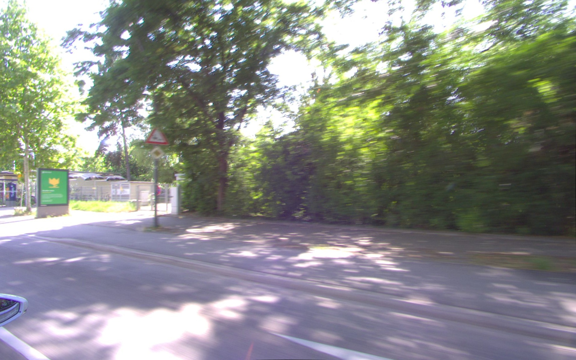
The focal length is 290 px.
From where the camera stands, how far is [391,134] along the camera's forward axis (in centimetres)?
990

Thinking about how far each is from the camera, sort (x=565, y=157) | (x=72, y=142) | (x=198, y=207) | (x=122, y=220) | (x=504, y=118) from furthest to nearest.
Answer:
(x=72, y=142), (x=198, y=207), (x=122, y=220), (x=565, y=157), (x=504, y=118)

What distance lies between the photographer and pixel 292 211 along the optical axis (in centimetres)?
1220

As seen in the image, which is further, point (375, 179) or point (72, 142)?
point (72, 142)

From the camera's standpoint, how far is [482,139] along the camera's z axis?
8.27 meters

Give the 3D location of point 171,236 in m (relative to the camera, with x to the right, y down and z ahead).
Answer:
(-3.54, 1.48, 8.89)

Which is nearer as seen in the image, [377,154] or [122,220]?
[377,154]

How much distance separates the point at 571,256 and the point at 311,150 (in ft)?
25.5

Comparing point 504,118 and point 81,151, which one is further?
point 81,151

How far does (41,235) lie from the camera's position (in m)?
10.2

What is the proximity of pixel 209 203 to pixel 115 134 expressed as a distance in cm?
2397

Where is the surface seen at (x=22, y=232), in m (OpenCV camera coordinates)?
(-9.81, 1.68, 10.89)

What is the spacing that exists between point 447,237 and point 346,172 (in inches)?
153

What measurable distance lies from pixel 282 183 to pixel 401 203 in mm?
4506

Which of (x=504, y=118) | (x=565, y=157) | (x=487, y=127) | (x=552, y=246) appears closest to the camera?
(x=552, y=246)

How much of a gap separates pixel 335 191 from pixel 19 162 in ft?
62.2

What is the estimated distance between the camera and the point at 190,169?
1625 centimetres

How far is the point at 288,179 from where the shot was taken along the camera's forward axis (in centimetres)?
1192

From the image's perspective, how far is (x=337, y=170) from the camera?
10583 mm

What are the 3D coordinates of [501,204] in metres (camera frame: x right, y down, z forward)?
(5.98, 0.51, 8.26)

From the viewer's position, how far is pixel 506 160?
8016mm

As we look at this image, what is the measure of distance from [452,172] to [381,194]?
2.19 metres

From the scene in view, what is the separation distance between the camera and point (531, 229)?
7.97 metres
